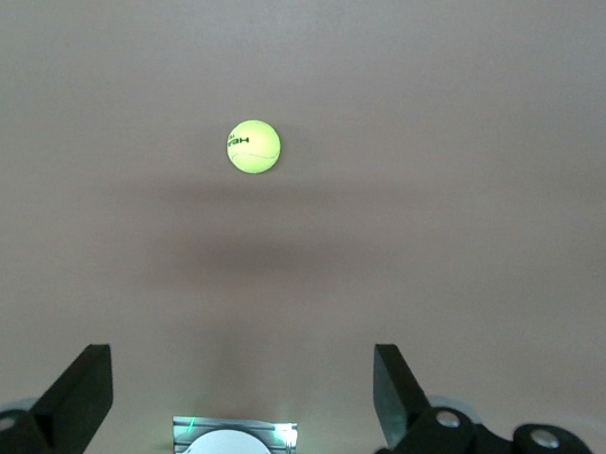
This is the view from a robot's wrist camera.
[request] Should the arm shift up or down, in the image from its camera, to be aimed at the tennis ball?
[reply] up
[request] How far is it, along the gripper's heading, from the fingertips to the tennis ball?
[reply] 0.371 m
